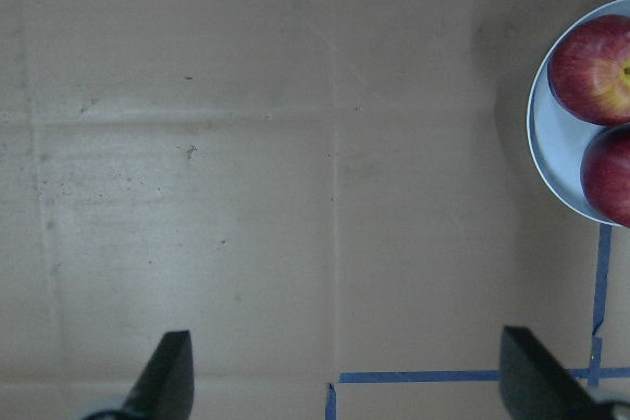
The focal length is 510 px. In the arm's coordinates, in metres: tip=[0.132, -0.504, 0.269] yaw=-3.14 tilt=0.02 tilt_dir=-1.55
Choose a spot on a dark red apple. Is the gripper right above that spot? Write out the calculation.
Dark red apple: pixel (600, 66)
Spot straight below the gripper: (323, 203)
Gap right in the picture ~ 0.187 m
Gap up in the picture ~ 0.103 m
Picture right, in the arm's axes = (cos(yaw), sin(yaw)) = (cos(-3.14), sin(-3.14)) = (-1.000, -0.002)
Picture up, in the arm's axes = (-sin(yaw), cos(yaw)) = (0.002, -1.000)
Move = gap right * picture right + gap up * picture up = 0.187 * (-1.000, -0.002) + 0.103 * (0.002, -1.000) = (-0.187, -0.103) m
New position = tip + move = (0.132, -0.504) + (-0.187, -0.103) = (-0.055, -0.607) m
Distance to move = sqrt((-0.187)**2 + (-0.103)**2) = 0.213 m
Lined up (within 0.02 m)? 0.213 >= 0.02, so no
